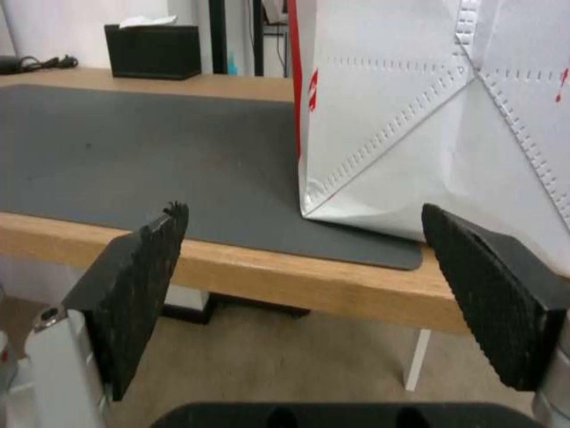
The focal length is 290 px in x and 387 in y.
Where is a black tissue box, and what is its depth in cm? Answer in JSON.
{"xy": [153, 50], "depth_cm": 73.5}
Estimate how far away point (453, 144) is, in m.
0.214
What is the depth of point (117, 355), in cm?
7.9
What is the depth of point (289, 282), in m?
0.244
